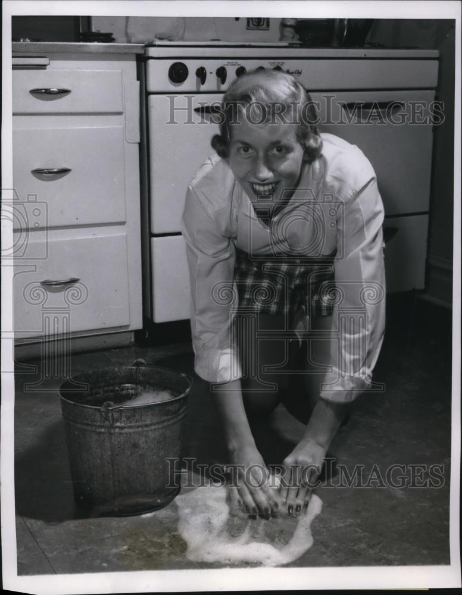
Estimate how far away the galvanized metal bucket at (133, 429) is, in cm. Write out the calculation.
Edges: (136, 361), (136, 515)
Actual size ≈ 26.1 cm
Size in pixels = 515 − 361 = 154 px
Focal length ≈ 730 px
Depth = focal length × actual size / size in pixels = 730 × 26.1 / 154 = 123.7 cm
